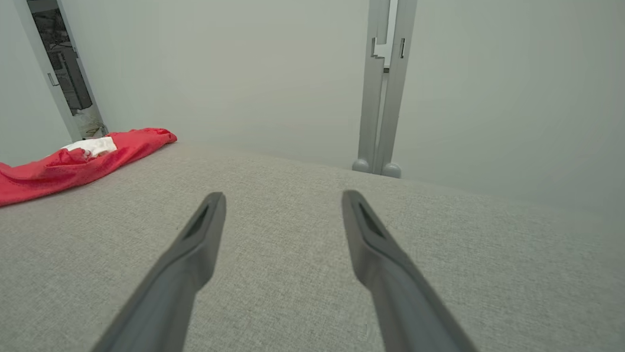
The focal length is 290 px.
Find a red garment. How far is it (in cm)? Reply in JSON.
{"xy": [5, 185], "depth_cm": 39.0}
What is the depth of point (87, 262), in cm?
27.0
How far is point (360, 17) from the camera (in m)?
0.557
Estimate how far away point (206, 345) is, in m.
0.193
